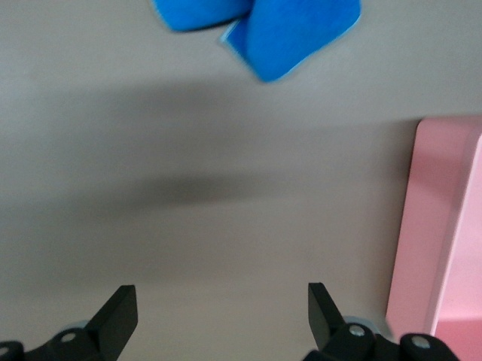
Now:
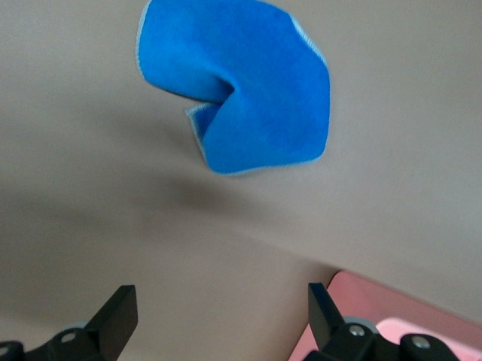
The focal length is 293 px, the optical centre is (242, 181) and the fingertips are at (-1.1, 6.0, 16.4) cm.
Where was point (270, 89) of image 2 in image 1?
out of view
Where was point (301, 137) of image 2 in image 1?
[335, 4]
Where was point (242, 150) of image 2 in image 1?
[286, 44]
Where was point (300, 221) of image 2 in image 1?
[363, 90]
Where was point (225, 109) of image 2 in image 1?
[258, 10]
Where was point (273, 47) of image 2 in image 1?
out of view
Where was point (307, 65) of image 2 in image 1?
out of view
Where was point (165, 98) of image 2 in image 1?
[196, 38]
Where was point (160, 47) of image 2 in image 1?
out of view
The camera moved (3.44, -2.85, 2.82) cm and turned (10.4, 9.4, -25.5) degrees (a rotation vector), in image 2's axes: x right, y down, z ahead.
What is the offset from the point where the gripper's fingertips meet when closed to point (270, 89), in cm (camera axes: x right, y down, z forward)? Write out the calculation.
In image 1: out of view, so can't triangulate
Depth ≈ 25.1 cm
Right of the camera = (x - centre x) × depth / focal length = (270 - 242) × 25.1 / 293 = 2.4 cm
Down from the camera = (y - centre y) × depth / focal length = (89 - 181) × 25.1 / 293 = -7.9 cm
Offset = (right, down, depth) - fingertips = (2.4, -7.9, 25.1) - (-1.1, 6.0, 16.4) = (3.5, -13.9, 8.7) cm
Between the fingers? no
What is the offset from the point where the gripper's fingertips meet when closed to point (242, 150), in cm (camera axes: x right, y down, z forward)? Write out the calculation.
In image 1: (286, 44)
Lens distortion: small
Without the rotation = (286, 44) rotated by (-10.4, -9.4, 25.5) degrees = (277, 124)
Parallax in x = 277 - 242 = 35 px
Pixels from centre = 277 - 242 = 35 px
Depth = (focal length × move right - pixels from centre × move ahead) / parallax = (293 × 3.44 - 35 × 2.82) / 35 = (1007.92 - 98.7) / 35 = 909.22 / 35 = 26.0 cm
Right of the camera = (x - centre x) × depth / focal length = (242 - 242) × 26.0 / 293 = 0.0 cm
Down from the camera = (y - centre y) × depth / focal length = (150 - 181) × 26.0 / 293 = -2.8 cm
Offset = (right, down, depth) - fingertips = (0.0, -2.8, 26.0) - (-1.1, 6.0, 16.4) = (1.1, -8.8, 9.6) cm
Between the fingers? no
